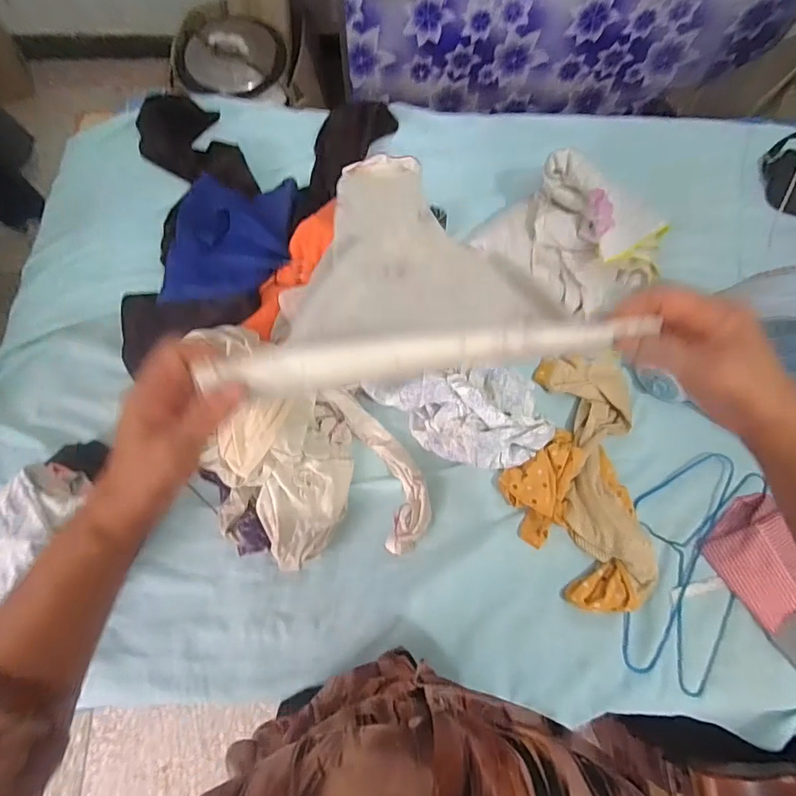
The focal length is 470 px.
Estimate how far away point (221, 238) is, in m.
0.884
